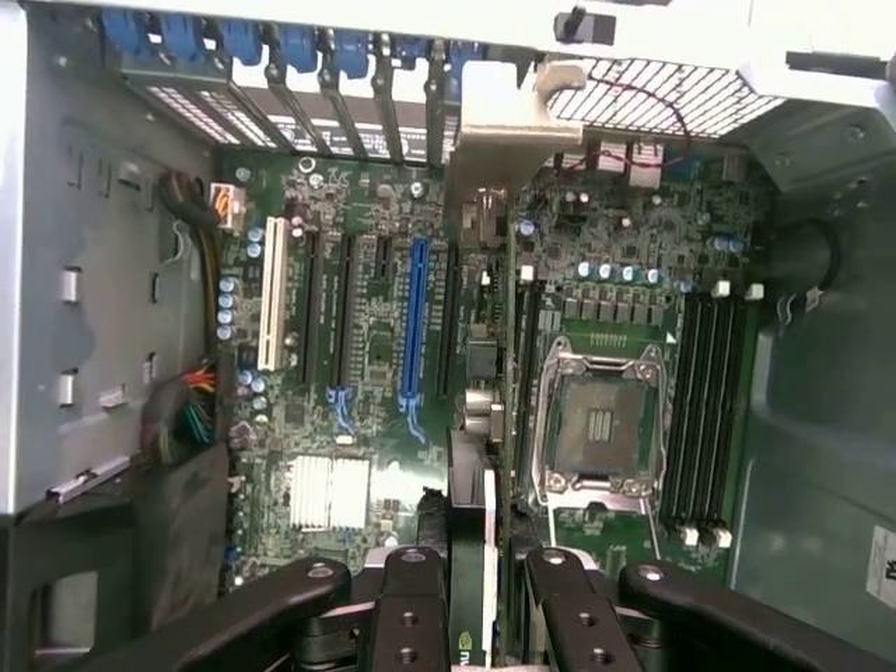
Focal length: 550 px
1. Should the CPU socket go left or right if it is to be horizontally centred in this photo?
left
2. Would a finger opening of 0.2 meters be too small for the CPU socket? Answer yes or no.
no
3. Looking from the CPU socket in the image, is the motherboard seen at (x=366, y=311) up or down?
up
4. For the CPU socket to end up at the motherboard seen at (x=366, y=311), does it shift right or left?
left
